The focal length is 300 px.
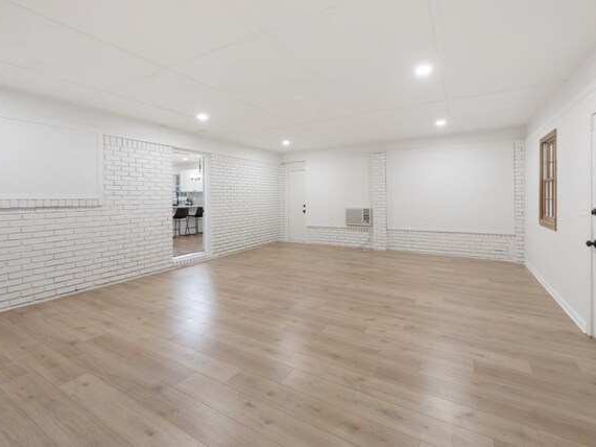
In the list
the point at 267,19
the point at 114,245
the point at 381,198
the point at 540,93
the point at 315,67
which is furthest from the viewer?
the point at 381,198

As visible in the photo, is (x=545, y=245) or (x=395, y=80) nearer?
(x=395, y=80)

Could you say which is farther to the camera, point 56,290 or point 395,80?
point 56,290

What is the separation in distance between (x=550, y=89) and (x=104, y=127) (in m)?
6.10

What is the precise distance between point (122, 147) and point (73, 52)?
2192mm

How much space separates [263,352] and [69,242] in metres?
3.42

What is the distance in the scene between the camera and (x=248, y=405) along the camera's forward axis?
6.08ft

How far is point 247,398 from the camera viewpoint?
1.92 m

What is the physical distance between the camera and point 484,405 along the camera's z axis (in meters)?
1.77

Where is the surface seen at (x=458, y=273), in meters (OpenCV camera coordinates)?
(2.69, 0.83, 4.87)

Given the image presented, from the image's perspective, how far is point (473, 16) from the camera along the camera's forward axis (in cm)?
217

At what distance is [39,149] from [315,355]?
4237 millimetres

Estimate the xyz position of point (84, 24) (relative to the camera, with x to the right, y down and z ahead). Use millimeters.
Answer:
(-1628, -1518, 2358)

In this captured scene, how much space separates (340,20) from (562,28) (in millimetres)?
1784

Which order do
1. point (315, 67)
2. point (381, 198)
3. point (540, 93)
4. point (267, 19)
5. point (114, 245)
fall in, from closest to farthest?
point (267, 19), point (315, 67), point (540, 93), point (114, 245), point (381, 198)

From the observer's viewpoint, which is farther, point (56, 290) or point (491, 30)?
point (56, 290)

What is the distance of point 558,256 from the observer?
3.44m

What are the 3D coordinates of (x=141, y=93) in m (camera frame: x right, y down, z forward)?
(-1.95, -1.62, 3.82)

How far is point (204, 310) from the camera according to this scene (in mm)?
3496

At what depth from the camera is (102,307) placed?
3.70m

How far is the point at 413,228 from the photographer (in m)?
6.79

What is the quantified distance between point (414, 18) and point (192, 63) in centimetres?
207

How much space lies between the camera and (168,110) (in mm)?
4527
